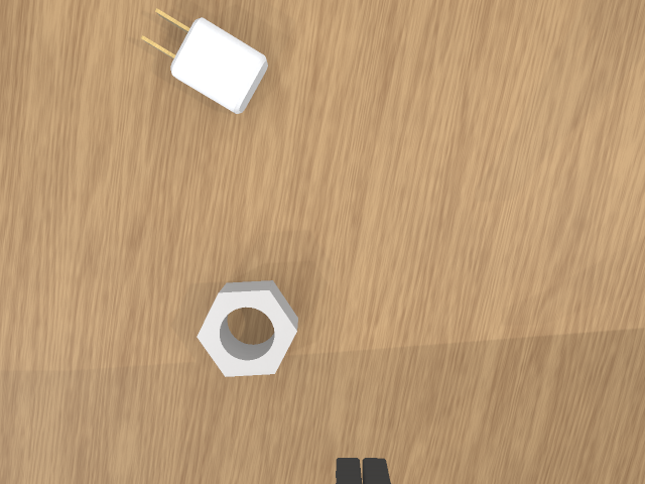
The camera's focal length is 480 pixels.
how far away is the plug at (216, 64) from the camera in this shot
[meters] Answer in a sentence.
The depth is 0.202 m.

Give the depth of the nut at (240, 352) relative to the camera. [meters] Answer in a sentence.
It's roughly 0.223 m from the lens.

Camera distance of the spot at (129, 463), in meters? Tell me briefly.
0.242 m.

